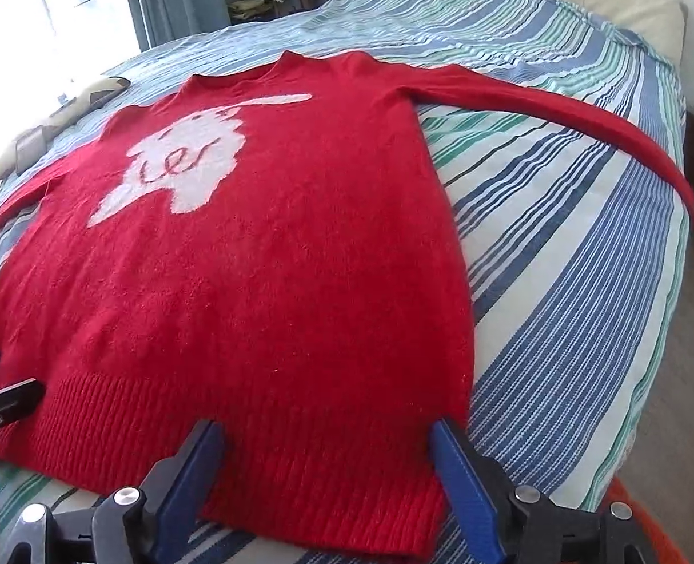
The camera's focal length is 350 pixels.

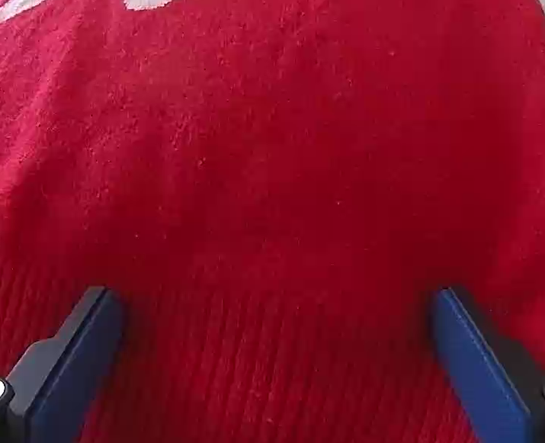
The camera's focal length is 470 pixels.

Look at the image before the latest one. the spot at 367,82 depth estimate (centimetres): 30.4
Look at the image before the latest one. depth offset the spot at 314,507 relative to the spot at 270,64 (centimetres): -32.0
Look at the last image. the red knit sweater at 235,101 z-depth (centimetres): 13.0
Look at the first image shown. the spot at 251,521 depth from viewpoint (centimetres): 8.4
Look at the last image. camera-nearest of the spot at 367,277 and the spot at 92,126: spot at 367,277
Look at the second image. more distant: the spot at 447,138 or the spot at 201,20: spot at 201,20
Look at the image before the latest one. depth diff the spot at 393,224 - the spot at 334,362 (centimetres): 4.0
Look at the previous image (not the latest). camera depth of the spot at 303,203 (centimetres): 17.3
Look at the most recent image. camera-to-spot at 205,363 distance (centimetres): 9.9
